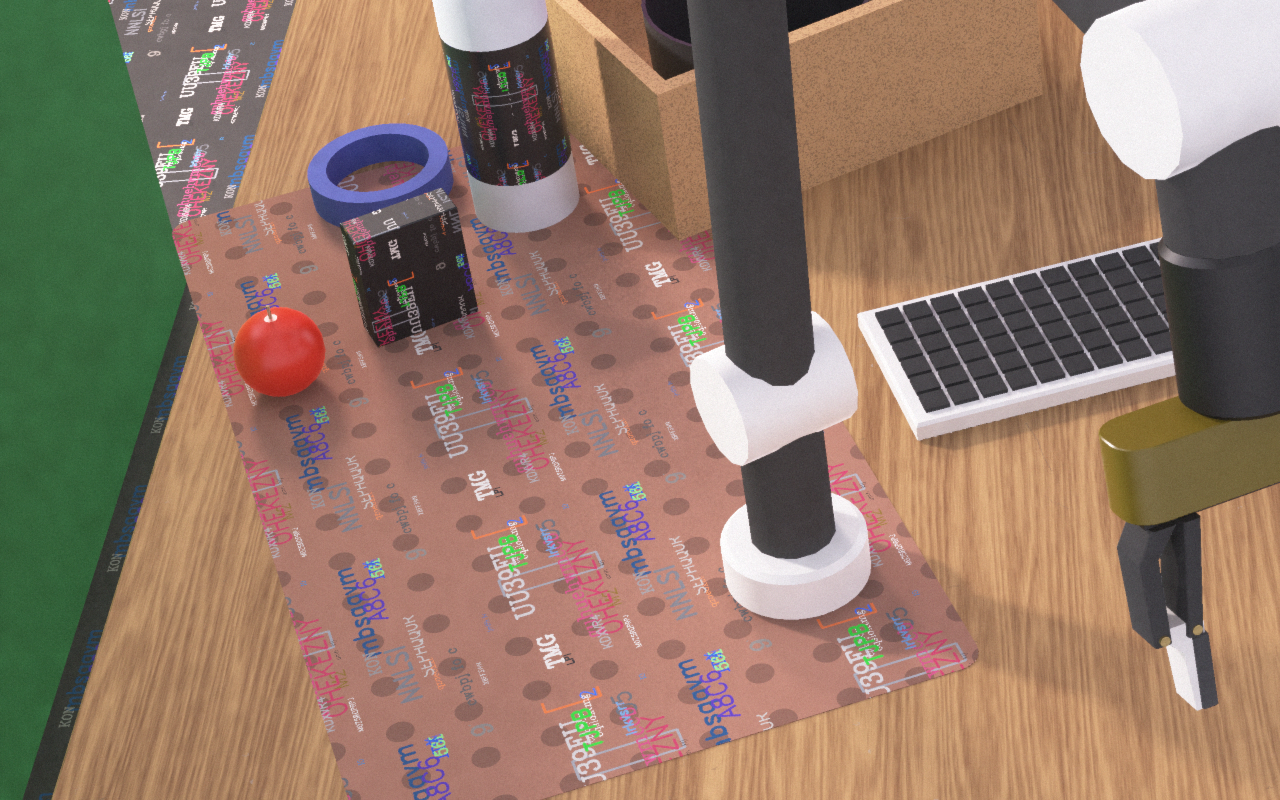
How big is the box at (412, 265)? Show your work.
True size ≈ 7.9 cm
Opposite edges: (355, 286), (464, 248)
Size in the image = sqrt((464 - 355)^2 + (286 - 248)^2) = 115 px
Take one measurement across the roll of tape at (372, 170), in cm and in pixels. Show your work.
True size ≈ 10.4 cm
Opposite edges: (310, 189), (447, 148)
Size in the image = sqrt((447 - 310)^2 + (189 - 148)^2) = 143 px
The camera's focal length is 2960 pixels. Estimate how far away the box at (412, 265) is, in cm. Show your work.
Depth = focal length * true size / size in the image = 2960 * 7.9 / 115 = 203.3 cm
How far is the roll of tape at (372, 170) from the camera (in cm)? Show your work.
Depth = focal length * true size / size in the image = 2960 * 10.4 / 143 = 215.3 cm
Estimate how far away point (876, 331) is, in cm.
192.9
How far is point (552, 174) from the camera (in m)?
2.081
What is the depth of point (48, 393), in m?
2.726
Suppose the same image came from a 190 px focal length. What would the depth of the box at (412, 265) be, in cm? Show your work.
Depth = focal length * true size / size in the image = 190 * 7.9 / 115 = 13.1 cm
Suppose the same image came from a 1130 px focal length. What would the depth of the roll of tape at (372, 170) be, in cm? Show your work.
Depth = focal length * true size / size in the image = 1130 * 10.4 / 143 = 82.2 cm
